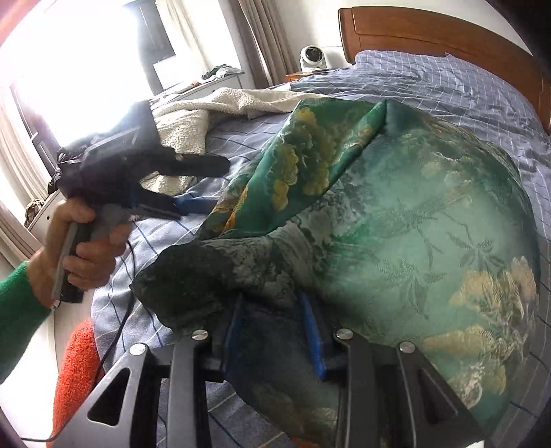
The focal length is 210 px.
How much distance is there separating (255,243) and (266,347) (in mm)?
63

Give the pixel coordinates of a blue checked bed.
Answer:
(464,86)

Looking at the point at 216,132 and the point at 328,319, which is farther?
the point at 216,132

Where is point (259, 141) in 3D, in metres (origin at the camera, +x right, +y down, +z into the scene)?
(-0.024, -0.176, 0.357)

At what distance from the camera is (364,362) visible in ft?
0.203

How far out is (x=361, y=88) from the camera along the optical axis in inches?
21.64

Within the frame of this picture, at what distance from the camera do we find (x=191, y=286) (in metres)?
0.119

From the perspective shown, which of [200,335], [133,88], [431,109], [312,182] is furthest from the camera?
[133,88]

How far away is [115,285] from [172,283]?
18.7cm

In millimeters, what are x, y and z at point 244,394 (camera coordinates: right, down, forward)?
(-16, 89, 97)

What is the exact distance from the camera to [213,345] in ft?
0.246

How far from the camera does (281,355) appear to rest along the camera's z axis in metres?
0.106

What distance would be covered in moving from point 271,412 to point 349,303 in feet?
0.266

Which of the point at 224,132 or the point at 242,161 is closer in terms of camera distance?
the point at 242,161

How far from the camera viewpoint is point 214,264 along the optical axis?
11.9 cm

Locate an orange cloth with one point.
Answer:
[75, 372]

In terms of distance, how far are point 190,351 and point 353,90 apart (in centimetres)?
77.0

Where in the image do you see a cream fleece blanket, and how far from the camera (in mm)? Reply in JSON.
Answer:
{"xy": [214, 107], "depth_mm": 467}

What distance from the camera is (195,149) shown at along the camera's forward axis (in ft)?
1.285

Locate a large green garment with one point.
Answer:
(406,220)

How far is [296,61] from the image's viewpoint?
167.1 cm

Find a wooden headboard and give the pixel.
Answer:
[430,31]
